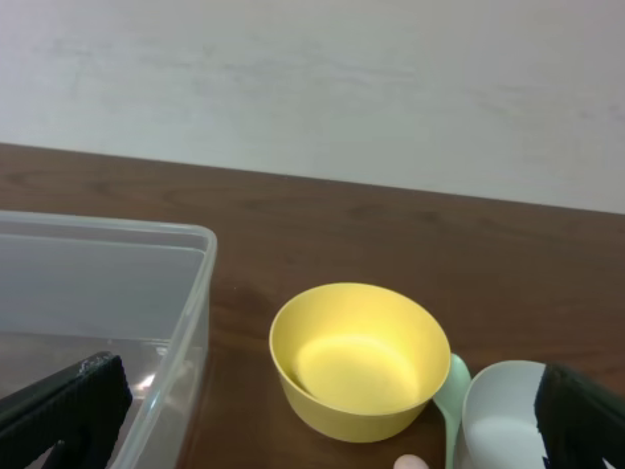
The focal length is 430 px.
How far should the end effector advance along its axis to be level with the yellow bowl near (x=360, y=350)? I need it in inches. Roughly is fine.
8
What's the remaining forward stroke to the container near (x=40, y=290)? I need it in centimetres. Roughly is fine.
17
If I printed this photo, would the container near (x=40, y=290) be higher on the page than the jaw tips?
yes
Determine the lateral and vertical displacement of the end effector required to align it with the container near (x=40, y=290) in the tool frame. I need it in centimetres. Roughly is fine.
left: 19 / down: 8
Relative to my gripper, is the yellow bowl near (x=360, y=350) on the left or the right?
right
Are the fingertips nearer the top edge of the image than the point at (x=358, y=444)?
yes
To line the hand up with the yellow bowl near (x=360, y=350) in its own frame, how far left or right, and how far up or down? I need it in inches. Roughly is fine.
right: 1 / down: 6
